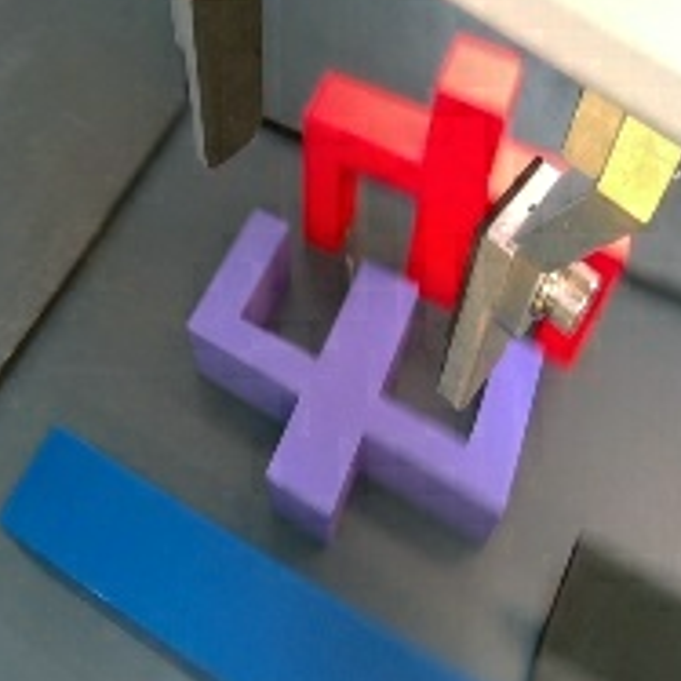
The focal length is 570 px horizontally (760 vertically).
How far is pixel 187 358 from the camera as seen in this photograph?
297mm

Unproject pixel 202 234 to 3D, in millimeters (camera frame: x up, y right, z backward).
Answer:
(47, -83, -335)

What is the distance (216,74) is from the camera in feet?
0.543

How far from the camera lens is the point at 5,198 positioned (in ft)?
0.941

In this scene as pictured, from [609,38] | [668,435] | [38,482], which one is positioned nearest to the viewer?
[609,38]

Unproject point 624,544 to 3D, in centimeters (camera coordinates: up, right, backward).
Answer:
(-6.9, 12.8, -26.5)

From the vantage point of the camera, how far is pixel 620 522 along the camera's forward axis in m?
0.269

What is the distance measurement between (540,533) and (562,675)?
4.8cm

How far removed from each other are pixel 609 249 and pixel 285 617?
7.04 inches

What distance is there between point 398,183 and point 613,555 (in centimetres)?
15.3

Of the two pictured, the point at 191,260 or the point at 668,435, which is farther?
the point at 191,260

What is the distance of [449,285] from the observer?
309 millimetres

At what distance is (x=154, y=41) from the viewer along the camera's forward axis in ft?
1.193

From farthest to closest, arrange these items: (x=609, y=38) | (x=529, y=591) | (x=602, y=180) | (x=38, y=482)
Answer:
1. (x=529, y=591)
2. (x=38, y=482)
3. (x=602, y=180)
4. (x=609, y=38)

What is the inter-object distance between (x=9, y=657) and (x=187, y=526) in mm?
91

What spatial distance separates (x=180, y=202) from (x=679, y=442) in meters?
0.289

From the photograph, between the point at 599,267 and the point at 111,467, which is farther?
the point at 599,267

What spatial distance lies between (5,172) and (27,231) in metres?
0.025

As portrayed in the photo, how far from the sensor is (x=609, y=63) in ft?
0.210

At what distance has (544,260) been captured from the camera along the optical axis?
0.117m

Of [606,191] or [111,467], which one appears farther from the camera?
[111,467]

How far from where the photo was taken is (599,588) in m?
0.225

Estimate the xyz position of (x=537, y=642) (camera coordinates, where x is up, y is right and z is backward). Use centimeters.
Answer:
(-9.5, 8.2, -24.3)
